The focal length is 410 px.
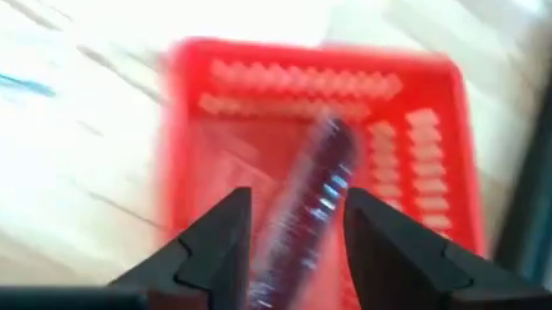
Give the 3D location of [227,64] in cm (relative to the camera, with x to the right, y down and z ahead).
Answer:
(-1.7, -3.1, 13.8)

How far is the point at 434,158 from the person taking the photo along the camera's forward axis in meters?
0.171

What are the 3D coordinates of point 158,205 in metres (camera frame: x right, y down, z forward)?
(-0.049, 0.021, 0.172)

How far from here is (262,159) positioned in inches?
7.38

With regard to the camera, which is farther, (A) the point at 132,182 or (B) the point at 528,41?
(B) the point at 528,41

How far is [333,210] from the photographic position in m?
0.180

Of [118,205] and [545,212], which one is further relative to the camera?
[545,212]

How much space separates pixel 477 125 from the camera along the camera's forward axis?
0.235 meters

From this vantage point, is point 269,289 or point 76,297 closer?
point 76,297

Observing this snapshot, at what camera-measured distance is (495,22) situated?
25.3cm

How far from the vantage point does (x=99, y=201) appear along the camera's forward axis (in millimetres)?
165

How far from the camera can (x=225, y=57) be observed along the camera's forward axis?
135 mm

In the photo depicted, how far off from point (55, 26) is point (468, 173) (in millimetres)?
178

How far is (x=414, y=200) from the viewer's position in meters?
0.182

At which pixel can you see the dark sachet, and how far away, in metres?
(326,163), 0.178 metres

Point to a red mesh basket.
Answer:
(235,61)

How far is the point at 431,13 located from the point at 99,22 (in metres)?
0.179

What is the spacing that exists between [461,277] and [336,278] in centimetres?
13.5

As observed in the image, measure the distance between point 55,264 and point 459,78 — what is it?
17.1 centimetres
